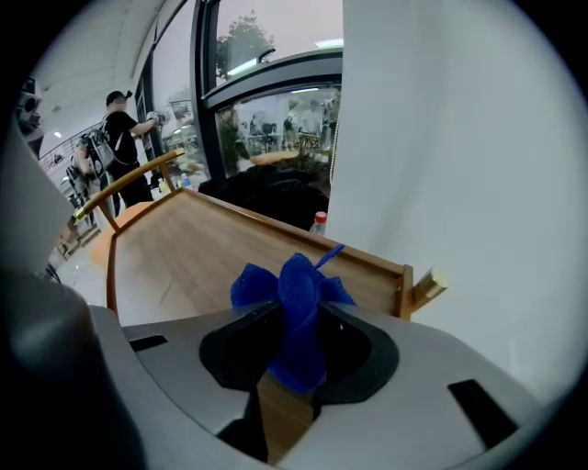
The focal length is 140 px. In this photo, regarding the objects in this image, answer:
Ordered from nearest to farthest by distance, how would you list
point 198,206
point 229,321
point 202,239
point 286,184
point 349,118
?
point 229,321 → point 349,118 → point 202,239 → point 198,206 → point 286,184

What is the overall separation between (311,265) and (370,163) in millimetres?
164

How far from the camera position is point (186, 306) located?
121mm

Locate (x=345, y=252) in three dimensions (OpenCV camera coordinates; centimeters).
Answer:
(5.3, 2.2, 15.6)

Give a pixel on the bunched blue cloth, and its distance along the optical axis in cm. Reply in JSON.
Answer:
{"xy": [287, 281], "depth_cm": 10.0}

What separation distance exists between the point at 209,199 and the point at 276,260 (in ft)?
0.784

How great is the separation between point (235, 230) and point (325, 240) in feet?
0.478

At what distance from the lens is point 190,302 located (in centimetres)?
12.5

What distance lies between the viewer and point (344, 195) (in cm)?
21.8

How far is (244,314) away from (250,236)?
0.147 meters

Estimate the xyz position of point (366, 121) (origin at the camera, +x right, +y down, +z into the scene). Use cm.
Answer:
(8.5, -14.6, 14.0)

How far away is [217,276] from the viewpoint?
15.2cm

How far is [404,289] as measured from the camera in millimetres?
111

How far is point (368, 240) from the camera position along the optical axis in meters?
0.242

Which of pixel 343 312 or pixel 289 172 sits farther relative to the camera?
pixel 289 172

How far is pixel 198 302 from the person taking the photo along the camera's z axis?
126 millimetres

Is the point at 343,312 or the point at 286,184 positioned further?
the point at 286,184

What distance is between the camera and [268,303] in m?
0.091
